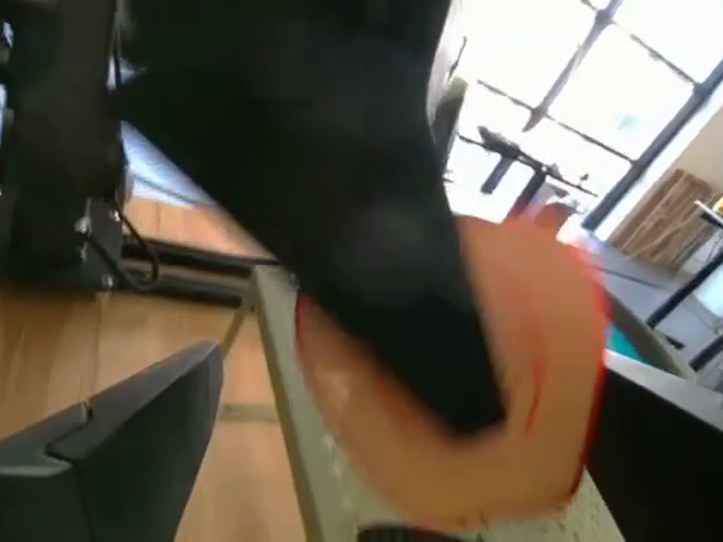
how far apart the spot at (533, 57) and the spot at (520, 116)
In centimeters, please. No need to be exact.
48 centimeters.
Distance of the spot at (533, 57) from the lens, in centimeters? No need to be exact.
386 centimeters.
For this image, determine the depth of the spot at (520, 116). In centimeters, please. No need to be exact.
416 centimeters.
